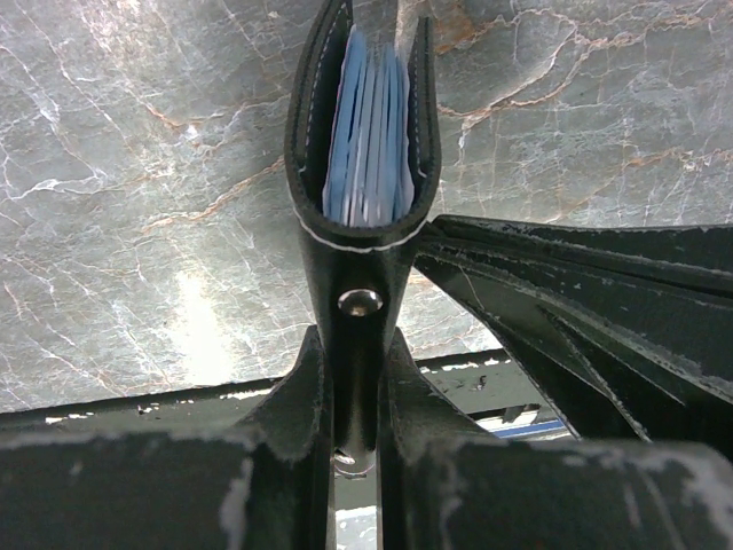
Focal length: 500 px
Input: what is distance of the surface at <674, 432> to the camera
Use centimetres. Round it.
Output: It's about 11 cm away.
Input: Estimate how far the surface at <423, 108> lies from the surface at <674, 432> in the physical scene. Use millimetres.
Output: Best guess: 86 mm.
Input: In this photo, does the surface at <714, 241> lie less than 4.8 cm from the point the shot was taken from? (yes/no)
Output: no
